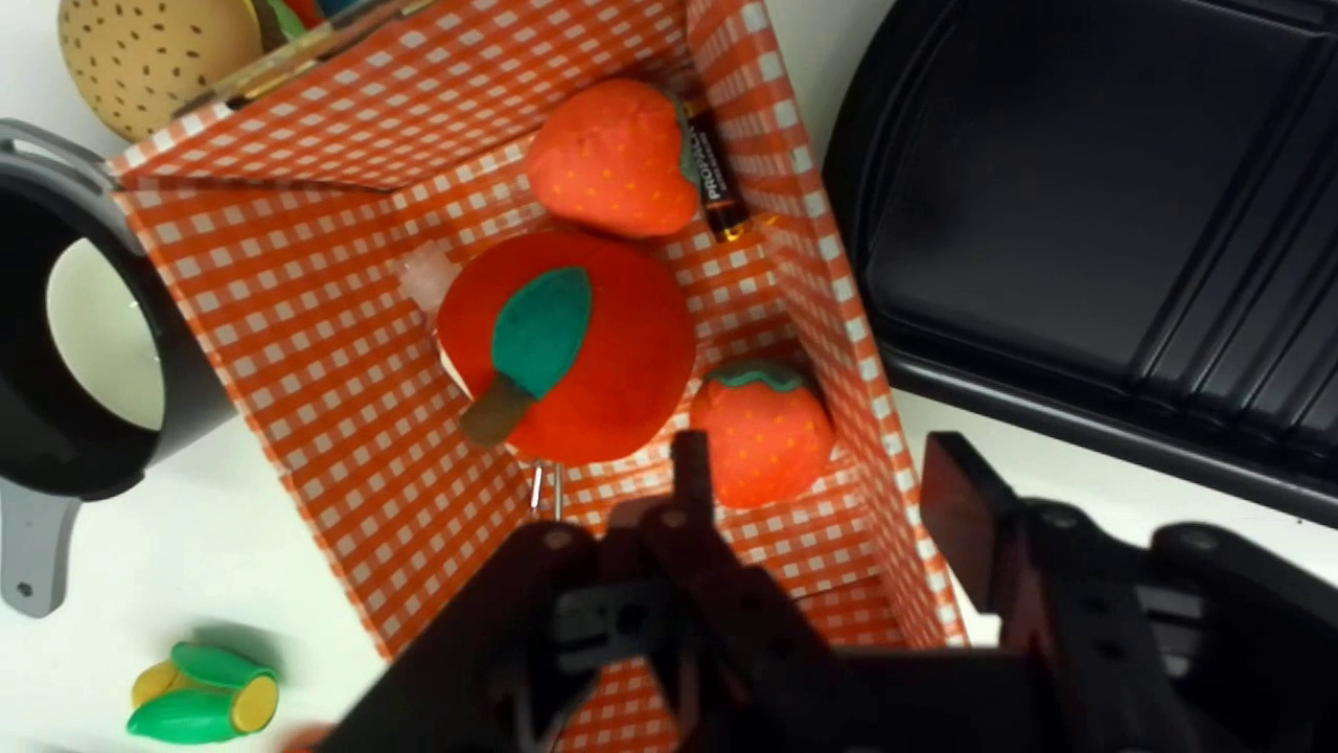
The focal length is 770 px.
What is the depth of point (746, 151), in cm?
21.6
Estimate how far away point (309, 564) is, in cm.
38.5
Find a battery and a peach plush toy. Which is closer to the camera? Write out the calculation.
Battery: at (721, 187), depth: about 25.9 cm
Peach plush toy: at (637, 355), depth: about 23.3 cm
Depths: 23.3 < 25.9
Answer: peach plush toy
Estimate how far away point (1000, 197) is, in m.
0.260
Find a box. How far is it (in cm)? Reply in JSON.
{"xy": [251, 313], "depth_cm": 23.8}
